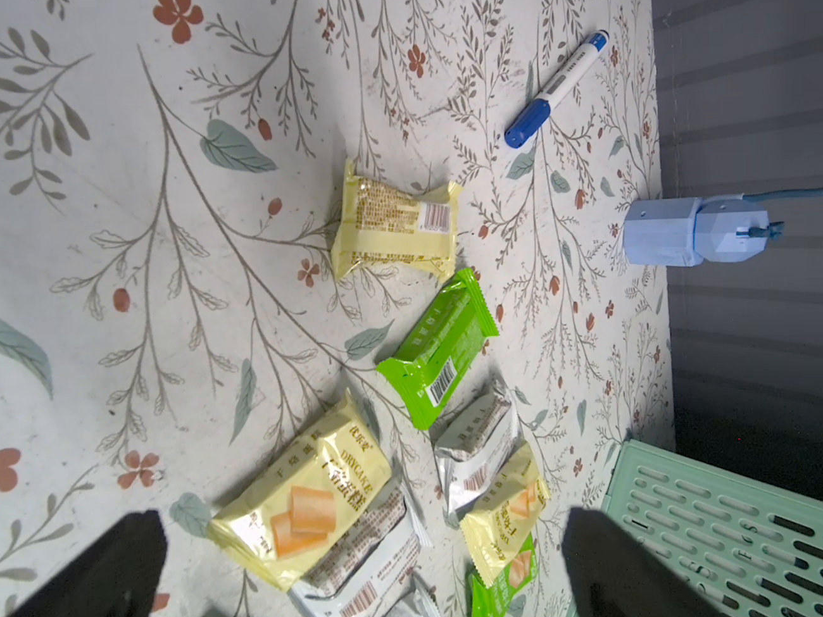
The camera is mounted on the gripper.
fingertips to the green packet at <428, 366> = 0.146 meters
tip-to-pale yellow packet at <398, 226> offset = 0.020 meters to the right / 0.020 meters up / 0.138 meters forward
the larger yellow packet at <309, 495> distance along gripper axis = 0.072 meters
the larger yellow packet at <309, 495> left or right of hand = left
